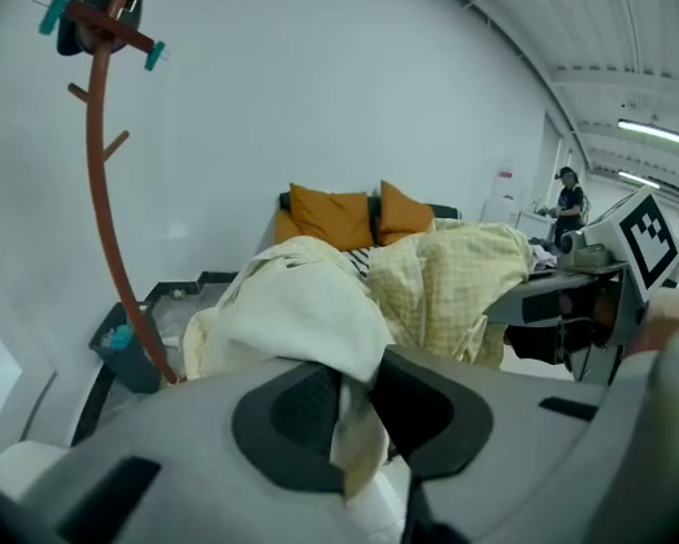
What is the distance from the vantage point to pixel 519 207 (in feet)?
5.439

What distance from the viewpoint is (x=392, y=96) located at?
37.40 inches

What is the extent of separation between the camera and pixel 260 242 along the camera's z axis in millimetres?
1213

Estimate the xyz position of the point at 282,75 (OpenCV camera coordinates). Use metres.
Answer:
(-0.334, -1.051, 0.746)

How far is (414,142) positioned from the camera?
3.795 feet

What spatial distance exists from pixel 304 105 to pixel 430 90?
3.092ft

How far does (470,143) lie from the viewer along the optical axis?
4.202 ft

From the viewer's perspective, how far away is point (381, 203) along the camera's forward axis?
3.936ft

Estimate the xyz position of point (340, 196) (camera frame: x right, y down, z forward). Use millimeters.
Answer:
(5, -424, 1049)

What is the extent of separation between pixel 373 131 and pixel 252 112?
0.735m

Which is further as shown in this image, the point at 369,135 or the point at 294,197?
the point at 369,135

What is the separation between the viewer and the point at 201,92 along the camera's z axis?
2.184ft

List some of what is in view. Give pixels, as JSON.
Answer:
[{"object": "brown coat stand", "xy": [99, 174]}, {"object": "teal bin", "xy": [125, 352]}, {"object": "cloth", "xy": [318, 304]}]

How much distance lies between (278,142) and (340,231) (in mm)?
626

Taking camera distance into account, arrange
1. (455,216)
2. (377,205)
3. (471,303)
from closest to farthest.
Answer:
(471,303) < (377,205) < (455,216)

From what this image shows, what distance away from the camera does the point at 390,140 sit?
43.57 inches

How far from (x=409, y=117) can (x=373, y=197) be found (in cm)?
64.0

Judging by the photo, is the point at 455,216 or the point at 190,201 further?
the point at 455,216
